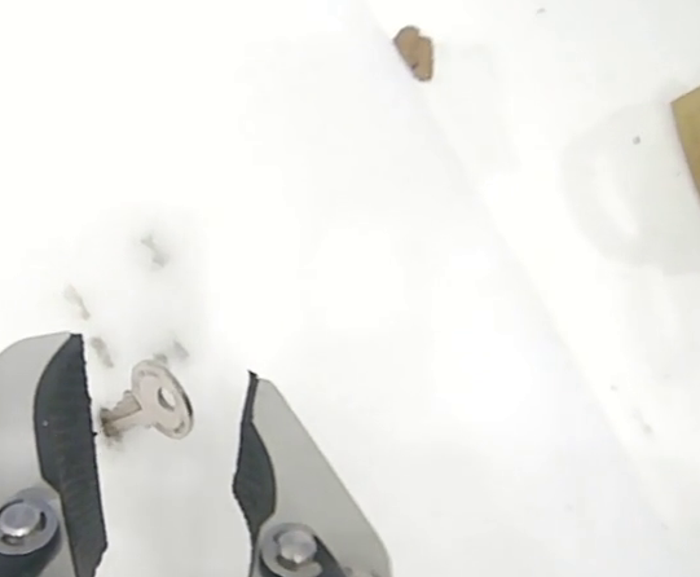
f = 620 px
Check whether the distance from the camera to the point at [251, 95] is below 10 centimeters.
nope
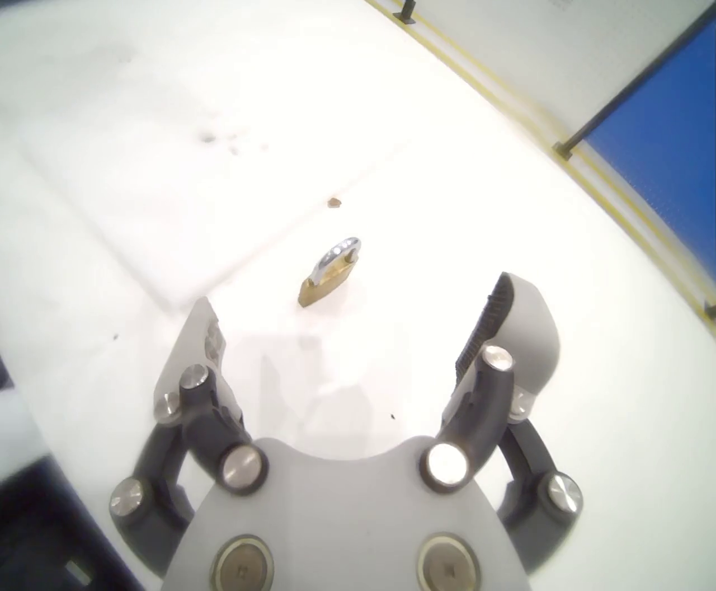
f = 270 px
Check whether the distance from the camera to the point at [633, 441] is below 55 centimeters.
yep
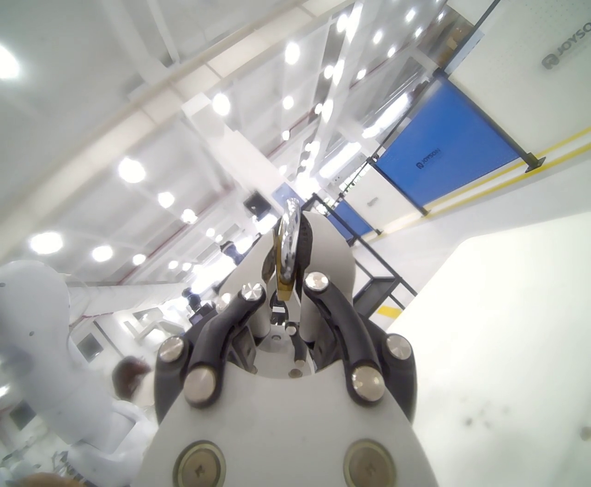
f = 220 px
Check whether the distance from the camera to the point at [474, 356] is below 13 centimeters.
nope
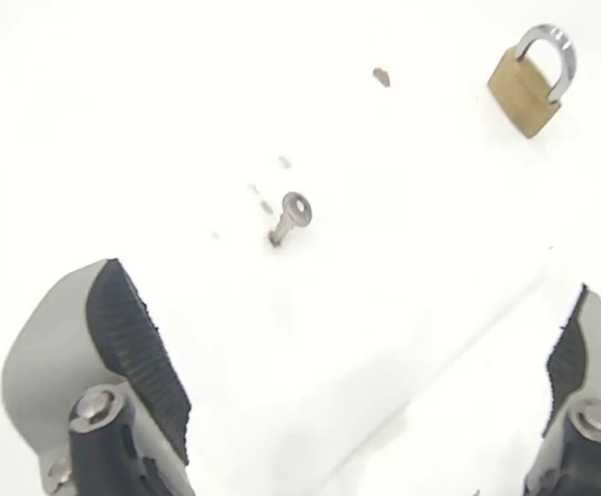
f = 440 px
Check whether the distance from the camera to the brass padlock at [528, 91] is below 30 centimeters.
yep
